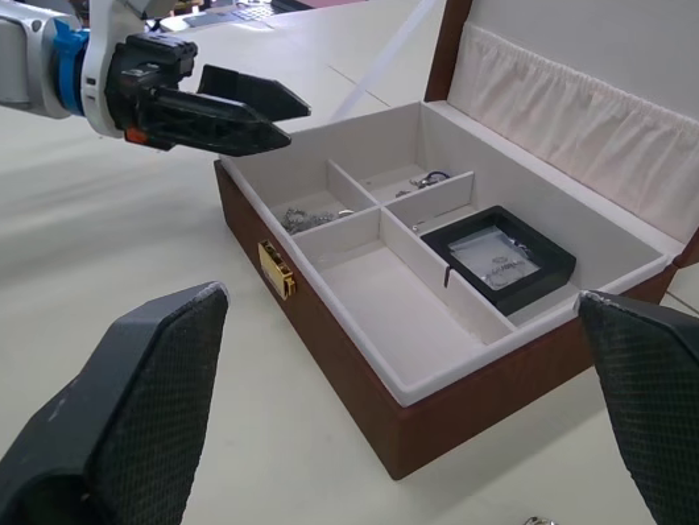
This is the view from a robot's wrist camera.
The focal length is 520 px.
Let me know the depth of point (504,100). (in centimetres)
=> 35.3
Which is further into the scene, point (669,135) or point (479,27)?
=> point (479,27)
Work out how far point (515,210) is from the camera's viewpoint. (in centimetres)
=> 33.6
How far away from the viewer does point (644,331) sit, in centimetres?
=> 7.9
